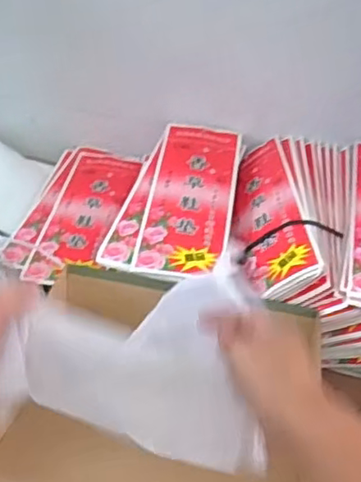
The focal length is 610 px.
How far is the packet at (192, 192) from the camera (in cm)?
87.7
